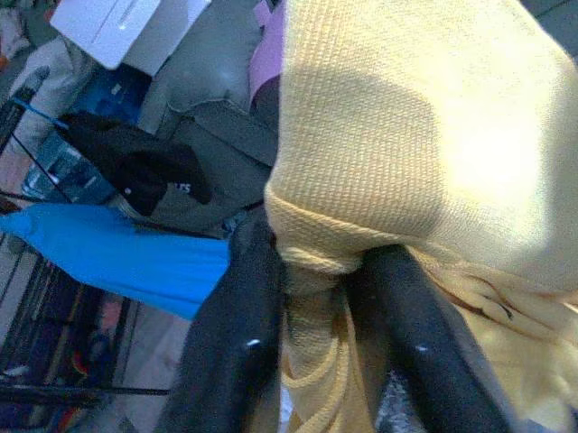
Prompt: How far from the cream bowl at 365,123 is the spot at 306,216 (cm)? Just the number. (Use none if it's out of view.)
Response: none

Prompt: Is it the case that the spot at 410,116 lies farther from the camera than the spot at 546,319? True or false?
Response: False.

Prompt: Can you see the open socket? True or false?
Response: False.

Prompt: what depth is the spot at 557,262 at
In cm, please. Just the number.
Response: 12.9

